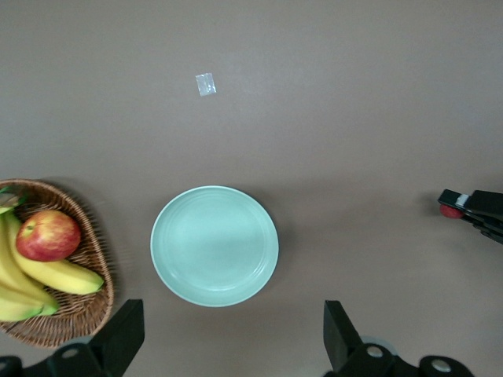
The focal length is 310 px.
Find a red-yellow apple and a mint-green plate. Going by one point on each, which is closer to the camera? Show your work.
Red-yellow apple: at (49, 235), depth ≈ 41.6 cm
Mint-green plate: at (215, 247), depth ≈ 49.2 cm
Compare the depths: 41.6 < 49.2
Answer: red-yellow apple
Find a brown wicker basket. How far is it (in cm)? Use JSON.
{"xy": [81, 316], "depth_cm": 50.5}
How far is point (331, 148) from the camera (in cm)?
47.0
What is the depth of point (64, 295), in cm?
50.1
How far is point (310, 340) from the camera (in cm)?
53.3
